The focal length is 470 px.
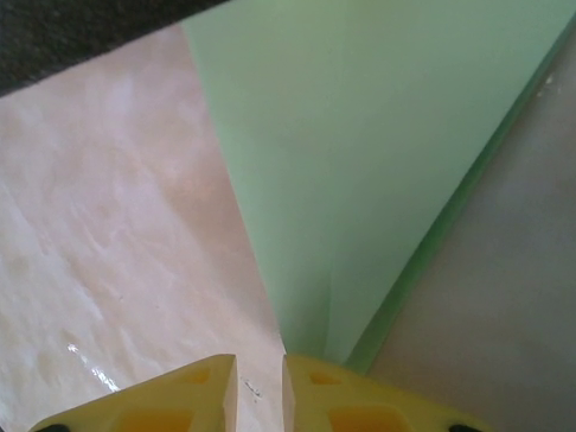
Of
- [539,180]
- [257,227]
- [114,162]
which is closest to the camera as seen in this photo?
[539,180]

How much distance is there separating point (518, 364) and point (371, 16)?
0.204ft

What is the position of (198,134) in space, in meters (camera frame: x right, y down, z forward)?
(-0.021, -0.019, 0.107)

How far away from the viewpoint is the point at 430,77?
0.248 feet

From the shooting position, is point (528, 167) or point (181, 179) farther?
point (181, 179)

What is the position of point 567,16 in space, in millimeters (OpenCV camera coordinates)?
(37, -27, 63)

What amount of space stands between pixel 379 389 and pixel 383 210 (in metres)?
0.030

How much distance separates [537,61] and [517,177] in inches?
0.66

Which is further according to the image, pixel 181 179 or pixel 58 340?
pixel 58 340

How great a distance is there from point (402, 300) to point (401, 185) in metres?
0.021

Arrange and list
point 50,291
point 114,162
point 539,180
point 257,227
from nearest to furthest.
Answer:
point 539,180 → point 257,227 → point 114,162 → point 50,291

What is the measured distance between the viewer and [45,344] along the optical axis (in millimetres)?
175

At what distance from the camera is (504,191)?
73mm

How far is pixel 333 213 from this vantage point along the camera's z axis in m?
0.091

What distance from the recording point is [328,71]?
86 mm

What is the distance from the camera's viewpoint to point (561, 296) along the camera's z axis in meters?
0.072

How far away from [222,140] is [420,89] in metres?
0.046

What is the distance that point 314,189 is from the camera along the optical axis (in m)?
0.093

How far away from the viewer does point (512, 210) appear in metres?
0.073

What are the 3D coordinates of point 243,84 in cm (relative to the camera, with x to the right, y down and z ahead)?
(-1.0, -2.8, 9.8)

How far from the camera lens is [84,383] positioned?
0.537 ft

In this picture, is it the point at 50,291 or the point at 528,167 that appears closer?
the point at 528,167
